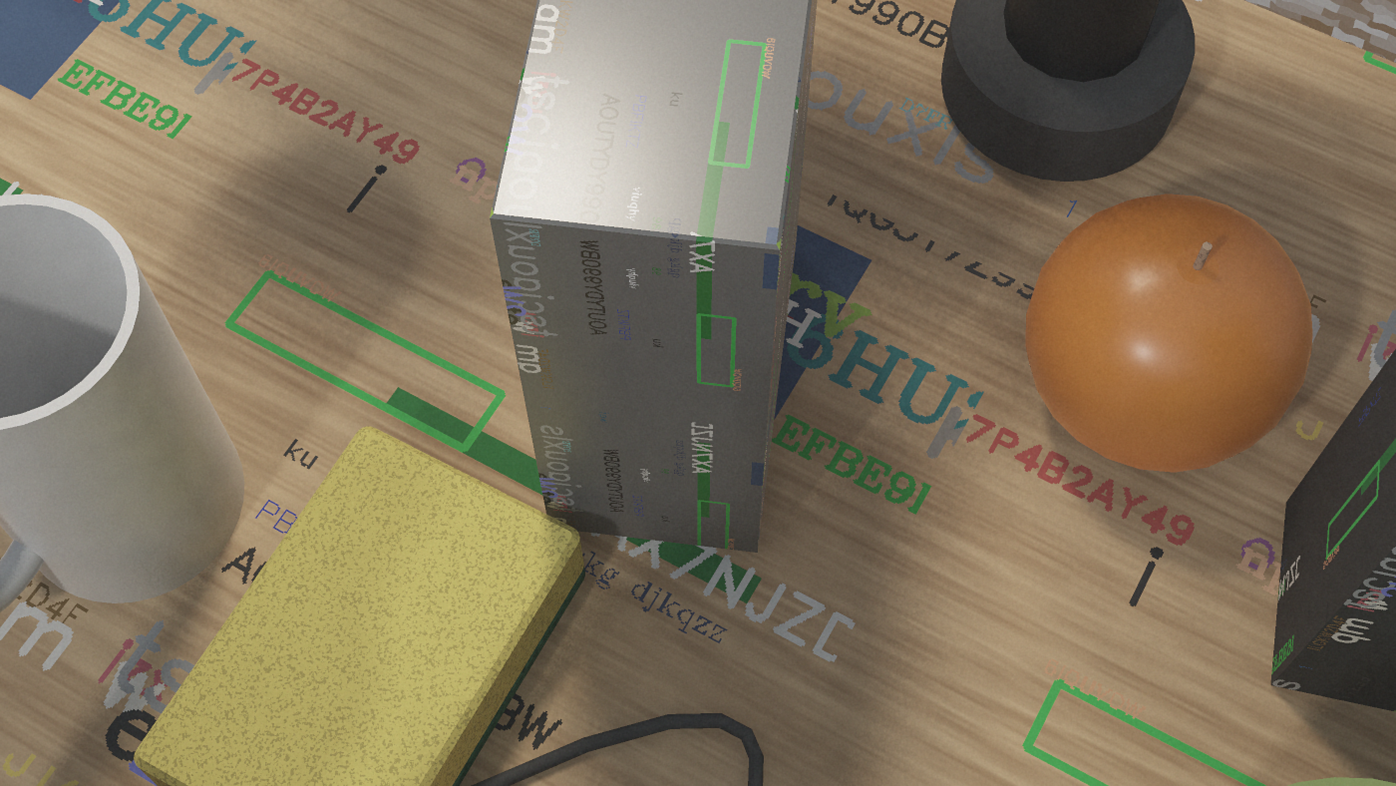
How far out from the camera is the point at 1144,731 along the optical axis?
49.4 centimetres

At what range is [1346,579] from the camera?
0.444m

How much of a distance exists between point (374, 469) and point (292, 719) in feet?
0.240

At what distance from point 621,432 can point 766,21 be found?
0.381ft

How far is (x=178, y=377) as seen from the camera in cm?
46.2

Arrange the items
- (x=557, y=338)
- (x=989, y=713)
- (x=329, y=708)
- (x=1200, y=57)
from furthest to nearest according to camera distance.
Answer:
1. (x=1200, y=57)
2. (x=989, y=713)
3. (x=329, y=708)
4. (x=557, y=338)

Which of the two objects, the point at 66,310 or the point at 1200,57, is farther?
the point at 1200,57

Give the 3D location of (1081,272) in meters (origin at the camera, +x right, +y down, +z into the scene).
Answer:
(0.105, -0.033, 0.489)

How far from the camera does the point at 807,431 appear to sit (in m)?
0.537

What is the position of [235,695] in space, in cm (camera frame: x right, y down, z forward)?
(-12.1, 7.9, 46.8)

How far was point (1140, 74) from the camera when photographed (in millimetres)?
554

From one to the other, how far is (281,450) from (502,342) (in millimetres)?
74

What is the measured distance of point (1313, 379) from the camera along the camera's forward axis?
545 mm

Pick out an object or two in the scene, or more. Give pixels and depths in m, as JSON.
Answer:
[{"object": "box", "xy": [654, 255], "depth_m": 0.380}]

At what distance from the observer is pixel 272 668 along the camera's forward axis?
0.472 meters

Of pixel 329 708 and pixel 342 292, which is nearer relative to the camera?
pixel 329 708

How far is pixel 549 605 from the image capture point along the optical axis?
19.35 inches

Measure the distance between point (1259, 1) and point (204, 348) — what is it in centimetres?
120.4
